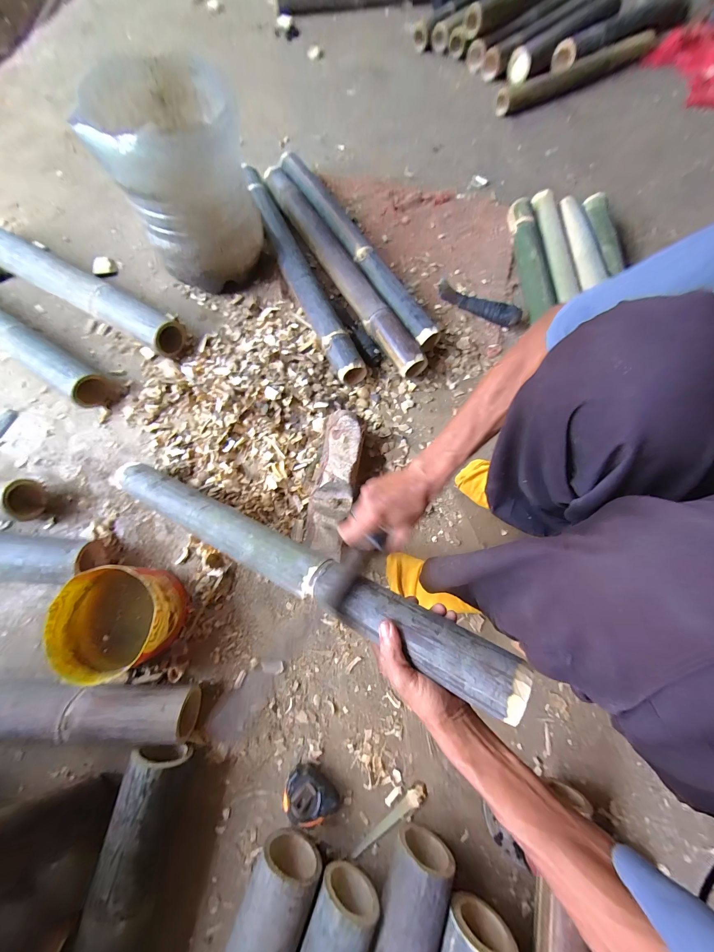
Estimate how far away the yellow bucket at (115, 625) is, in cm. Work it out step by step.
Opposite edges: (43, 626), (184, 626)
Physical size ≈ 21.9 cm
Size in pixels = 184 - 43 = 141 px
Focal length ≈ 310 px
Depth = focal length × physical size / size in pixels = 310 × 21.9 / 141 = 48.1 cm
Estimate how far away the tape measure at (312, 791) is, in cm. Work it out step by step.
Opposite edges: (309, 762), (309, 828)
Physical size ≈ 9.8 cm
Size in pixels = 828 - 762 = 66 px
Depth = focal length × physical size / size in pixels = 310 × 9.8 / 66 = 46.0 cm
